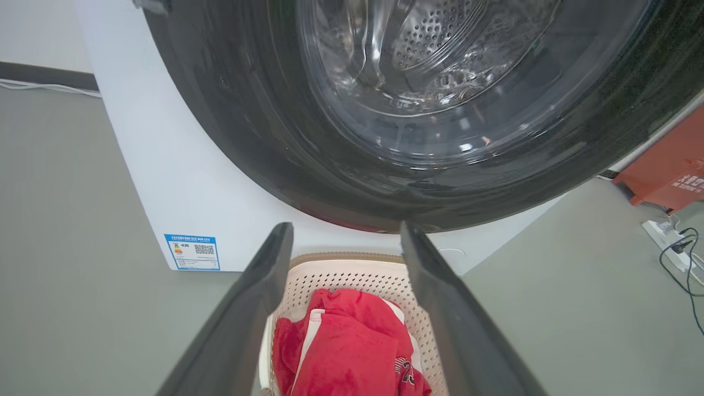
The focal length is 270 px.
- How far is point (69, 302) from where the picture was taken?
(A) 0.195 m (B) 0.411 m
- B
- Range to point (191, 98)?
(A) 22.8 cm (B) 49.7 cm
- A
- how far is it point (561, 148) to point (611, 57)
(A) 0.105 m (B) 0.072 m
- A
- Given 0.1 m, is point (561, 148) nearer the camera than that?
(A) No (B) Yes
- A
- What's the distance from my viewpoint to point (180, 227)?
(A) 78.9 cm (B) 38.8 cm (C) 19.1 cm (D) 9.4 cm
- B
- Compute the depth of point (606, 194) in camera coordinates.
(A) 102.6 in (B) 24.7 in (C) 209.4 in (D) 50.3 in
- D
